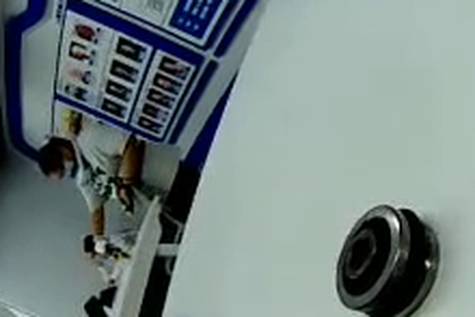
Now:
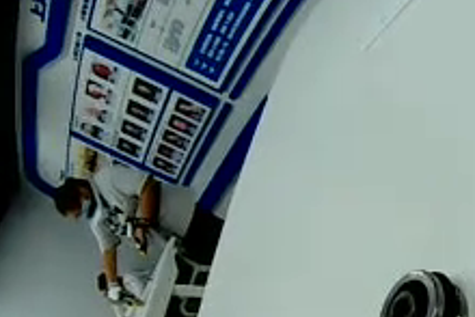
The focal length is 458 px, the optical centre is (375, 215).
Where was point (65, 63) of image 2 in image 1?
[48, 26]
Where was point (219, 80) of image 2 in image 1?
[203, 38]
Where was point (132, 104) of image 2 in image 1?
[116, 64]
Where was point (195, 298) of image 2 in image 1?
[173, 257]
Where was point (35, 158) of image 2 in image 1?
[20, 123]
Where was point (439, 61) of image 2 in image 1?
out of view
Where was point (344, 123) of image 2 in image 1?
[317, 64]
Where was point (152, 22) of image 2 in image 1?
out of view
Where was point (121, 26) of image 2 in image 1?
out of view
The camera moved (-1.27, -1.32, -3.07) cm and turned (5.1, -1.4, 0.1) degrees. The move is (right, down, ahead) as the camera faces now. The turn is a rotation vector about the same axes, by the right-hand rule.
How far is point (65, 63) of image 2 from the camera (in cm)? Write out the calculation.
Same point in image 1: (48, 26)
Lens distortion: too large to triangulate
Estimated depth ≈ 257.6 cm
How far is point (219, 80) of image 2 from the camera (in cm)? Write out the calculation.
Same point in image 1: (203, 38)
Lens distortion: too large to triangulate
Estimated depth ≈ 272.0 cm
